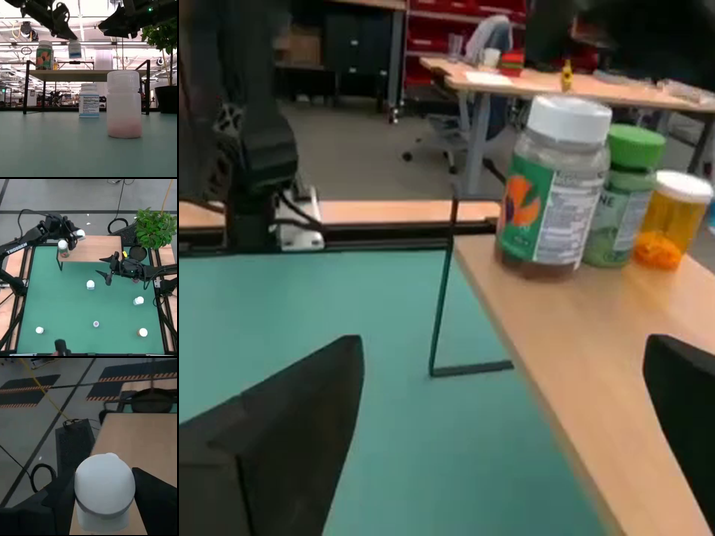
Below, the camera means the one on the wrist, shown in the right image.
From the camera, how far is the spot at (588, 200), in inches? ~11.8 inches.
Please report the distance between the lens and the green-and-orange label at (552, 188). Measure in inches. ~11.6 inches.
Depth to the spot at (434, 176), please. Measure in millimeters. ~3184 millimeters.
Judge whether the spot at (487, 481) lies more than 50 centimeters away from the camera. No.
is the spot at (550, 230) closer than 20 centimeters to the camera No.
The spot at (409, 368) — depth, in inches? ~17.6 inches.
